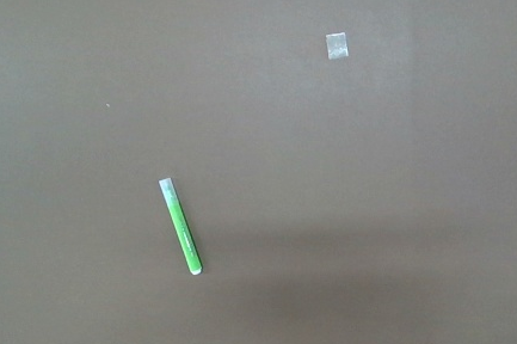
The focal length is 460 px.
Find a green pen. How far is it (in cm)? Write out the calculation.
Position in the image: (180, 227)
Edge pixels: (164, 178), (198, 274)
Size in the image = √((198 - 164)² + (274 - 178)²) = 102 px
True size ≈ 13.2 cm
Distance = focal length × true size / size in the image = 460 × 13.2 / 102 = 59.5 cm
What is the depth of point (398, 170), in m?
0.581
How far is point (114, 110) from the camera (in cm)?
58.6
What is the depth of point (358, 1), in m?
0.550
